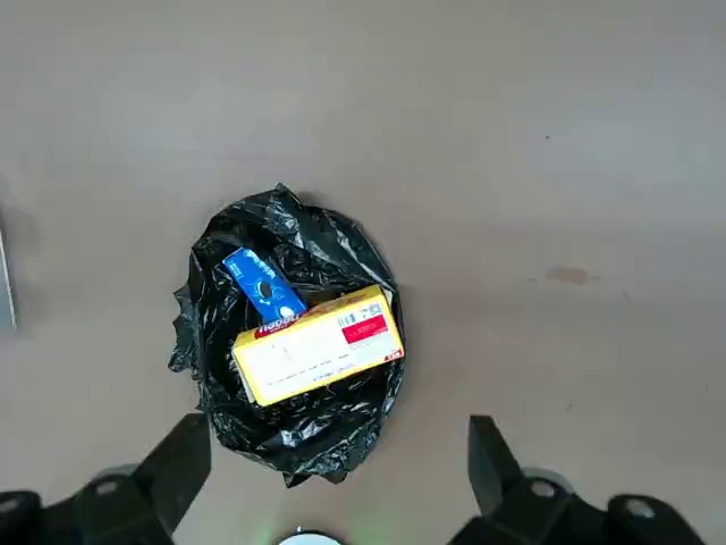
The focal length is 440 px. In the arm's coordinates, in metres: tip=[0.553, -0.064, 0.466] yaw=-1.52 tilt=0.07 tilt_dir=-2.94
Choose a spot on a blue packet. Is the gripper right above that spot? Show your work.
Blue packet: at (263, 283)
Spot straight below the gripper: (360, 253)
Gap right in the picture: about -0.123 m
Gap up in the picture: about -0.034 m
Picture right, in the arm's axes = (cos(yaw), sin(yaw)) = (cos(-1.52), sin(-1.52)) = (0.051, -0.999)
Picture up, in the arm's axes = (-sin(yaw), cos(yaw)) = (0.999, 0.051)
Move = gap right * picture right + gap up * picture up = -0.123 * (0.051, -0.999) + (-0.034) * (0.999, 0.051) = (-0.040, 0.121) m
New position = tip + move = (0.553, -0.064) + (-0.040, 0.121) = (0.513, 0.057) m
Length of the move = sqrt((-0.040)^2 + 0.121^2) = 0.127 m
Lined up (within 0.02 m)? 0.127 >= 0.02, so no
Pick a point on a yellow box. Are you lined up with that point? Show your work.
Yellow box: at (321, 345)
Spot straight below the gripper: (360, 253)
Gap right in the picture: about -0.050 m
Gap up in the picture: about -0.110 m
Picture right, in the arm's axes = (cos(yaw), sin(yaw)) = (cos(-1.52), sin(-1.52)) = (0.051, -0.999)
Picture up, in the arm's axes = (-sin(yaw), cos(yaw)) = (0.999, 0.051)
Move = gap right * picture right + gap up * picture up = -0.050 * (0.051, -0.999) + (-0.110) * (0.999, 0.051) = (-0.112, 0.044) m
New position = tip + move = (0.553, -0.064) + (-0.112, 0.044) = (0.441, -0.020) m
Length of the move = sqrt((-0.112)^2 + 0.044^2) = 0.120 m
Lined up (within 0.02 m)? 0.120 >= 0.02, so no
